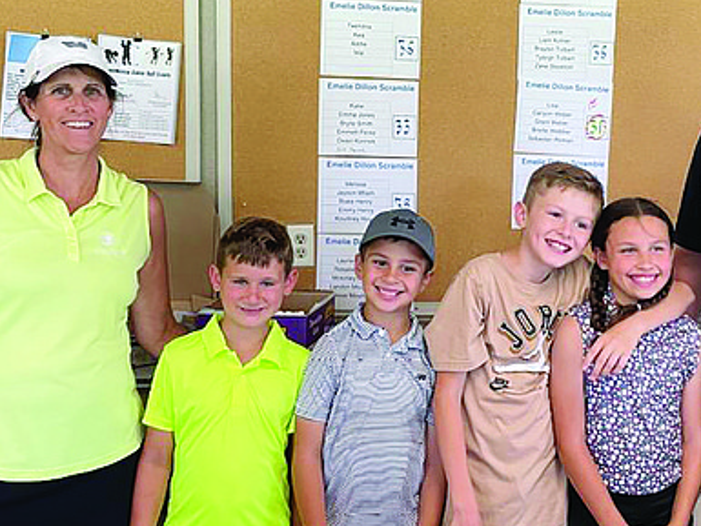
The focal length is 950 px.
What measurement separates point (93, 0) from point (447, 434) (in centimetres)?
151

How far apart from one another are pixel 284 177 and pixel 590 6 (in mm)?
935

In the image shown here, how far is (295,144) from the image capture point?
253 cm

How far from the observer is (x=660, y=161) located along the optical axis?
8.23 feet

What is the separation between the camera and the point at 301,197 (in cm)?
254

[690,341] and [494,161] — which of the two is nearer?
[690,341]

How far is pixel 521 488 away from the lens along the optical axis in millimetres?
1727

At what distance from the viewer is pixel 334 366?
5.84ft

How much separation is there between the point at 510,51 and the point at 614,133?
0.36m

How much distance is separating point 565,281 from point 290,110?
103 centimetres

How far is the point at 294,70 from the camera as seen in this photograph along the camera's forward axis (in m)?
2.52

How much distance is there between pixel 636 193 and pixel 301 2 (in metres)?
1.03

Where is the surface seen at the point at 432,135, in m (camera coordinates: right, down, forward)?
(0.22, -0.34, 2.52)

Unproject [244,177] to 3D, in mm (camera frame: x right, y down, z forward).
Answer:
(-277, -227, 2551)

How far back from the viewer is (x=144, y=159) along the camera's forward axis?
2561mm

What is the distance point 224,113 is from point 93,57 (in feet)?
2.60

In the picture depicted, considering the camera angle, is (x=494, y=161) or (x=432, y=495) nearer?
(x=432, y=495)

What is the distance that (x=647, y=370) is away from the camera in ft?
5.64

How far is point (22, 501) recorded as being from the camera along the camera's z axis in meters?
1.72

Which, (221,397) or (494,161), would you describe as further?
(494,161)

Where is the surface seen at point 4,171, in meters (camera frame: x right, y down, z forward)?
(-0.61, -0.16, 1.76)
